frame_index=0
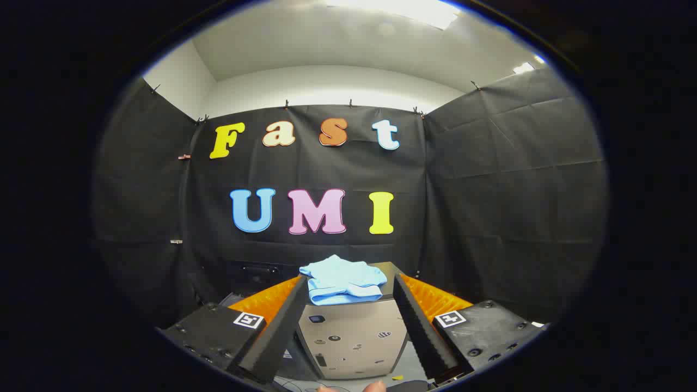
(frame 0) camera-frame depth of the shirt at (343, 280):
46.5 centimeters
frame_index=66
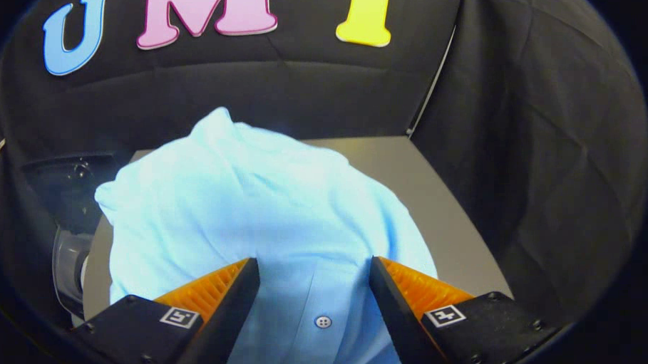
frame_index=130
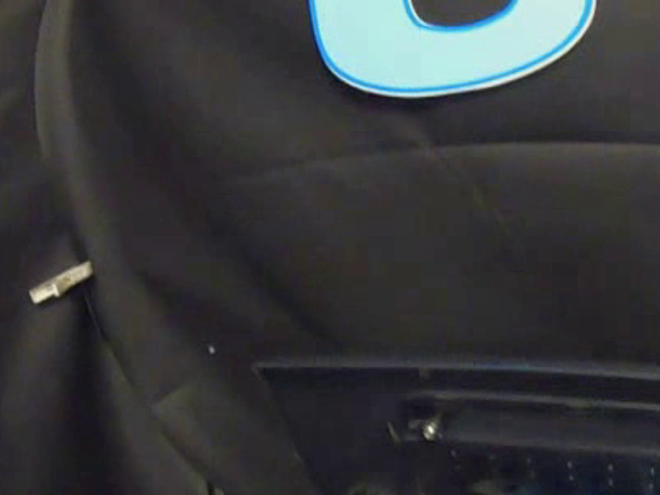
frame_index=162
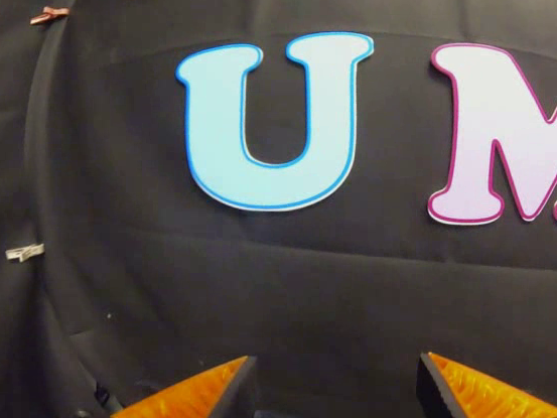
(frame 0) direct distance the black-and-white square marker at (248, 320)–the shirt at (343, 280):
45.0 centimeters
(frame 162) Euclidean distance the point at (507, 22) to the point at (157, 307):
89.4 centimeters
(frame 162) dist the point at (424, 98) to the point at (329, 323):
44.3 centimeters
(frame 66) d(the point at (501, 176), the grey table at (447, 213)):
54.0 centimeters
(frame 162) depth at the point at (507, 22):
34.6 centimeters
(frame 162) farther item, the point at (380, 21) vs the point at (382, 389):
the point at (382, 389)
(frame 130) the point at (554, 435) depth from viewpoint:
21.3 centimeters
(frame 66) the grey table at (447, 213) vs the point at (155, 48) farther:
the point at (155, 48)
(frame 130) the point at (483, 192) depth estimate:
52.2 centimeters
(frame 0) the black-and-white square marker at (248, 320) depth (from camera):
5.7 centimeters
